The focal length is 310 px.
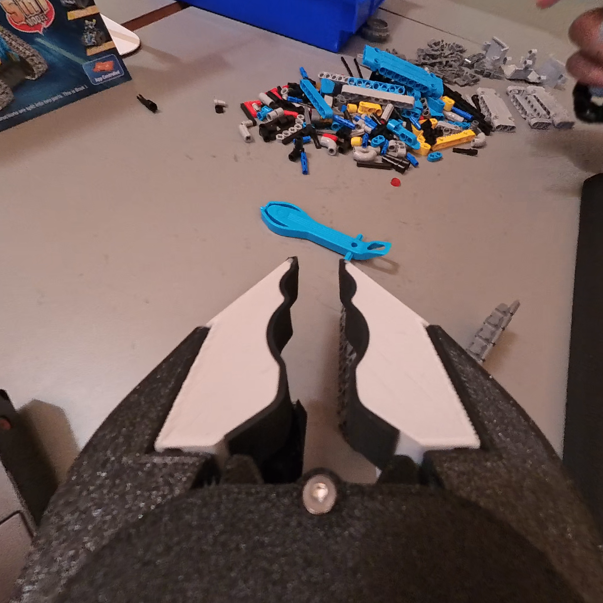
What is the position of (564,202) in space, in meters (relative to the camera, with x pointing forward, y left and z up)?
(0.266, -0.243, 0.091)

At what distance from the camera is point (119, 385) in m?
0.173

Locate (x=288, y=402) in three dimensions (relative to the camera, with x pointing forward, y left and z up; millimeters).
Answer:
(79, 3, -25)

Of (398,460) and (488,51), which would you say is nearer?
(398,460)

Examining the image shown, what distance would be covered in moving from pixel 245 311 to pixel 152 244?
0.482 feet

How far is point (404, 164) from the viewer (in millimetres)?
266

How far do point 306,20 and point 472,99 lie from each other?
21.2 centimetres

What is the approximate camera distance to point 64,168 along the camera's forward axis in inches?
9.66

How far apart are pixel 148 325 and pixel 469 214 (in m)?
0.255

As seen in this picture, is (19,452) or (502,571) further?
(19,452)

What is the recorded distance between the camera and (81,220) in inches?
8.77

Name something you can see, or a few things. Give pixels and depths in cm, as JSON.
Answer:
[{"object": "grey table", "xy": [114, 243], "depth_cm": 21.6}]

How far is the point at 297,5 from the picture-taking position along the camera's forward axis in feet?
1.122

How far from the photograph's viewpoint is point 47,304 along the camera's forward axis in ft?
0.631

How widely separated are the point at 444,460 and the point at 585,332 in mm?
209

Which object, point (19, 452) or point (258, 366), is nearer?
point (258, 366)

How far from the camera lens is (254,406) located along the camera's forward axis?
7.2cm

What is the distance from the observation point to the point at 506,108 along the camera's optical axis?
0.322m
